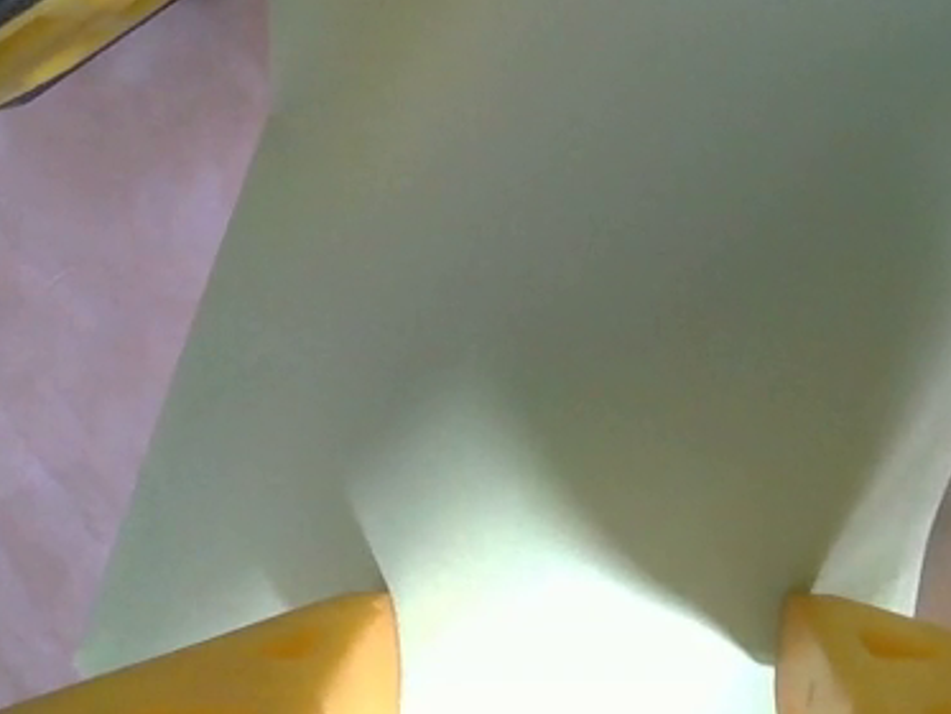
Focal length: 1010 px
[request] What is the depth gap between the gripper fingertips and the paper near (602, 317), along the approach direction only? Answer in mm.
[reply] The paper near (602, 317) is 21 mm ahead.
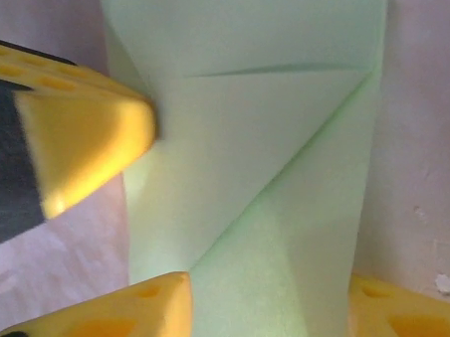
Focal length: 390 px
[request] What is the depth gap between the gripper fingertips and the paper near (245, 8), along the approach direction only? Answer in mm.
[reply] The paper near (245, 8) is 37 mm ahead.
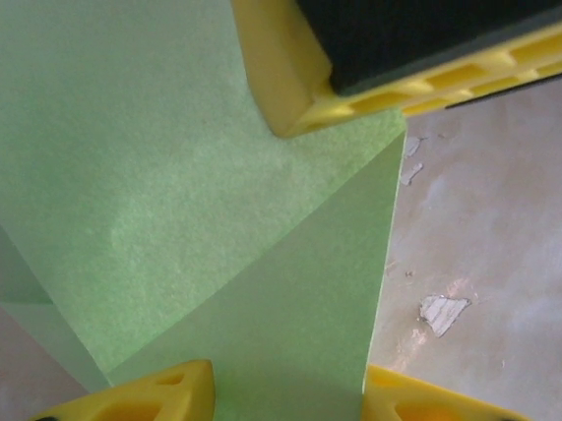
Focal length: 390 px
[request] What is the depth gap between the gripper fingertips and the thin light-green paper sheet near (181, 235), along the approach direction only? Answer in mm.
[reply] The thin light-green paper sheet near (181, 235) is 37 mm ahead.
